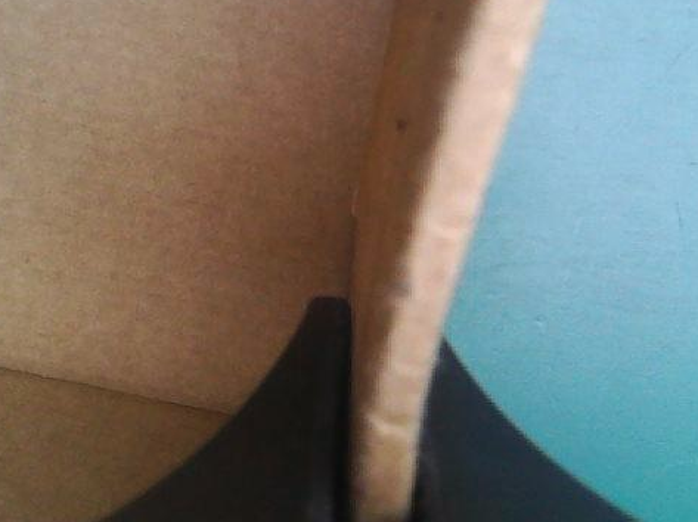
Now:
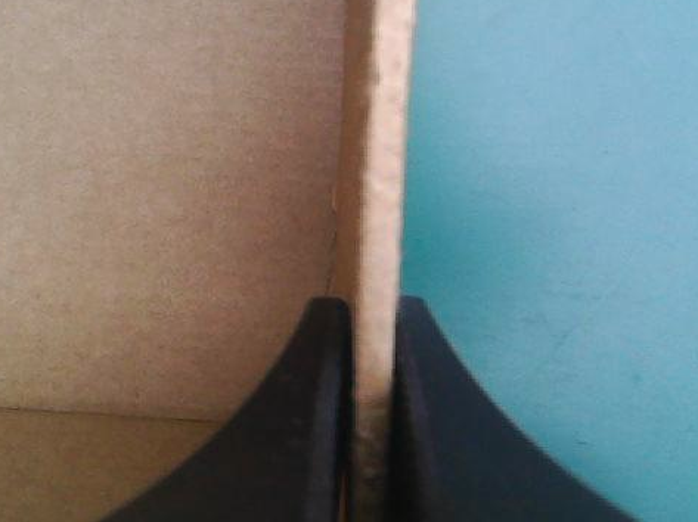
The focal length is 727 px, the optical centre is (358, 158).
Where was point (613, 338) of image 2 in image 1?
out of view
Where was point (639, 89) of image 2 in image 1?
out of view
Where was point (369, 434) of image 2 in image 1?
moved
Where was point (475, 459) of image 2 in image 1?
on the gripper
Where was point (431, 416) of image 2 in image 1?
on the gripper
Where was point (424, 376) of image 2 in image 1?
on the gripper
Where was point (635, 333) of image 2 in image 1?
out of view
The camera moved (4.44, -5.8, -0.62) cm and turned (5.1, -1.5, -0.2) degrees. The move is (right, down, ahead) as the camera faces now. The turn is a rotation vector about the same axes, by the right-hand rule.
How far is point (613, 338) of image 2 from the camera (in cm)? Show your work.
Match in image 1: out of view, so can't triangulate
Estimated depth ≈ 19.4 cm
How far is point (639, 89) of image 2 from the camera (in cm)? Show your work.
Match in image 1: out of view, so can't triangulate
Estimated depth ≈ 18.8 cm
